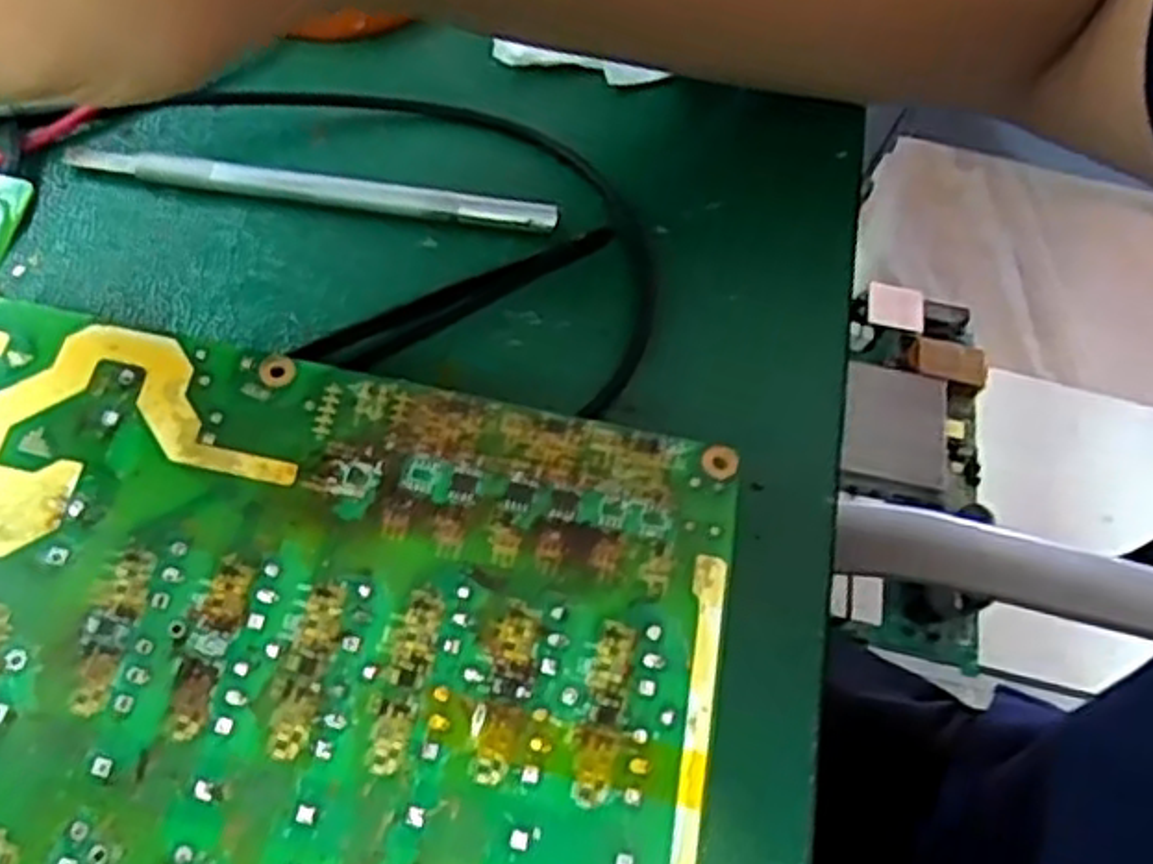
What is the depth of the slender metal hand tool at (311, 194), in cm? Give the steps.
Opposite edges: (63, 157), (560, 222)
Actual size parallel to the image plane ≈ 13.6 cm
Apparent size = √((560 − 63)² + (222 − 157)²) = 501 px
Focal length ≈ 1030 px
Distance = focal length × actual size / apparent size = 1030 × 13.6 / 501 = 28.0 cm
